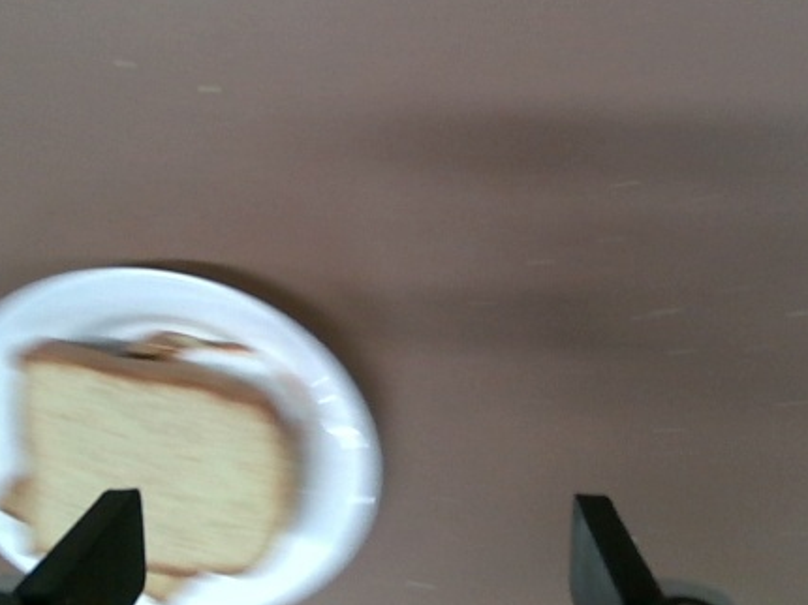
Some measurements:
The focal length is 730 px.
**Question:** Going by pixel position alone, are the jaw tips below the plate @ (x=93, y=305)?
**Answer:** yes

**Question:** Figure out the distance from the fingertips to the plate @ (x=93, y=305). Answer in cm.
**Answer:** 25.0 centimetres

